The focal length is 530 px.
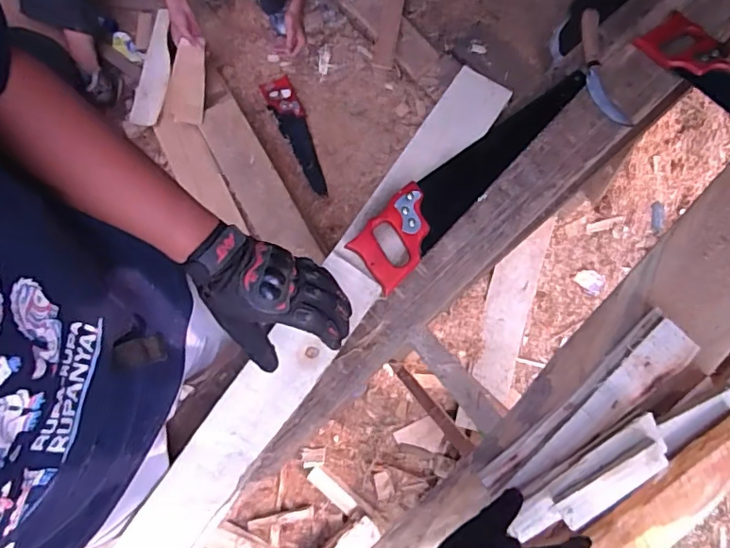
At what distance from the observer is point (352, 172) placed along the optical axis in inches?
58.21

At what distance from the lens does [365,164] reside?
147.6 cm

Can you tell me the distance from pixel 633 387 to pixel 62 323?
1.984 ft

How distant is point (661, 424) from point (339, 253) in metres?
0.469

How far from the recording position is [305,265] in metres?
0.617

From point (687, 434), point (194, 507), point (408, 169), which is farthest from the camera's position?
point (408, 169)

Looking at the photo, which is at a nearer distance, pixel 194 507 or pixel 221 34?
pixel 194 507

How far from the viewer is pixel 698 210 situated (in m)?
0.703

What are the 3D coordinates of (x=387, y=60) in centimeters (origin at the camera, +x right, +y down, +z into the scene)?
(6.9, -60.1, 148.0)

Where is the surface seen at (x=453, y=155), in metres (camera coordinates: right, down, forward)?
(0.131, -0.173, 0.756)

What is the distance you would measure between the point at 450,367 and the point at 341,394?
15.7 cm

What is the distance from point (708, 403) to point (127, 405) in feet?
2.122

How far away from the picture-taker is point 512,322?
1.389m

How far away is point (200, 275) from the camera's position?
0.551m

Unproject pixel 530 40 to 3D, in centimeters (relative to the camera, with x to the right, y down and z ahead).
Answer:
(48.2, -68.0, 147.0)

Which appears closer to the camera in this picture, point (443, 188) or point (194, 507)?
point (194, 507)

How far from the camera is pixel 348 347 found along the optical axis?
0.717 m

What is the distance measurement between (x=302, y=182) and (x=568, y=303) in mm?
825

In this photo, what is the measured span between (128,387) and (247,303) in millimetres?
133

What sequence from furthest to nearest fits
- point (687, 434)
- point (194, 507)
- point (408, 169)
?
point (408, 169) > point (194, 507) > point (687, 434)

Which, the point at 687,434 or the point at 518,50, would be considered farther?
the point at 518,50

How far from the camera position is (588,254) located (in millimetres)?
1418

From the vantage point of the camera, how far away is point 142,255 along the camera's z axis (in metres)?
0.574
